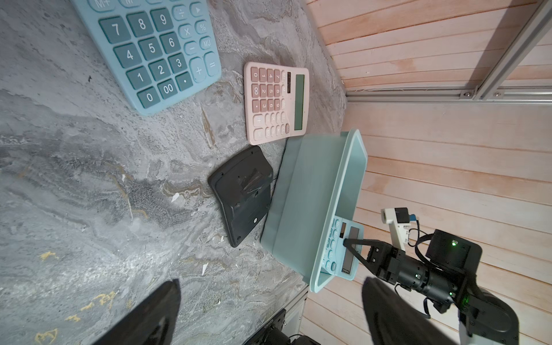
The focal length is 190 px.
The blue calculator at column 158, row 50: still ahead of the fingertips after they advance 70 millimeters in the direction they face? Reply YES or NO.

YES

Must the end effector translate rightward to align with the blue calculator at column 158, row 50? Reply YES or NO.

NO

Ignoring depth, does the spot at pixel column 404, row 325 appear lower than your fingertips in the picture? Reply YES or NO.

YES

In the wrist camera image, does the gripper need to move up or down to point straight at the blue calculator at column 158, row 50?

up

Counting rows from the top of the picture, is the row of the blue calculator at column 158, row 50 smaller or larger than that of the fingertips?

smaller

